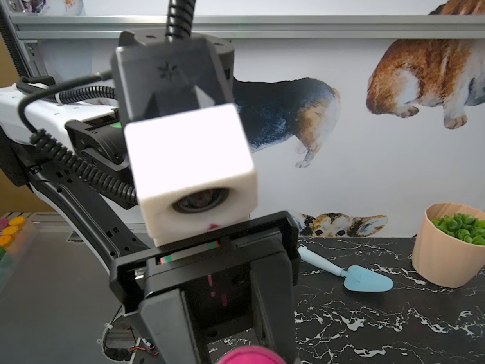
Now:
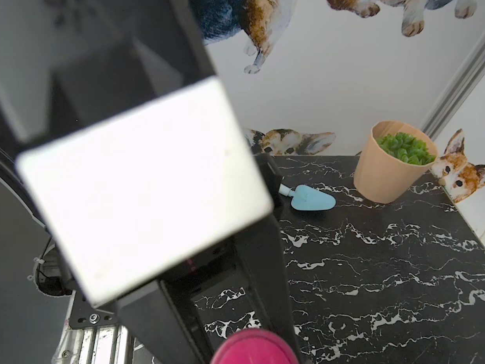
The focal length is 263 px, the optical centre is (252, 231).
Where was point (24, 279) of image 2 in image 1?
[96, 342]
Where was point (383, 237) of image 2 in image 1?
[456, 326]
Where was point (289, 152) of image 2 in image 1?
[340, 234]
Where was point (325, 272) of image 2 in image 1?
[387, 362]
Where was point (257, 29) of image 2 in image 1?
[306, 134]
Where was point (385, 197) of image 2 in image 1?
[452, 280]
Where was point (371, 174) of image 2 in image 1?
[431, 256]
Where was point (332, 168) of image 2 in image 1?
[387, 249]
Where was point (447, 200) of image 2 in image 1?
out of view
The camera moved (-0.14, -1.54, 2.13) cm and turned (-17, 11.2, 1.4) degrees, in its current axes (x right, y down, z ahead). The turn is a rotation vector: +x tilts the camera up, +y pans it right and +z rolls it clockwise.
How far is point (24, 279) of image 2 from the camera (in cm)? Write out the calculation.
In image 1: (96, 342)
Lens distortion: small, but non-square pixels can throw off triangulation
Depth ≈ 40.1 cm
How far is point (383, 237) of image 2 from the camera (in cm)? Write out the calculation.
In image 1: (456, 326)
Lens distortion: small, but non-square pixels can throw off triangulation
Depth ≈ 53.8 cm
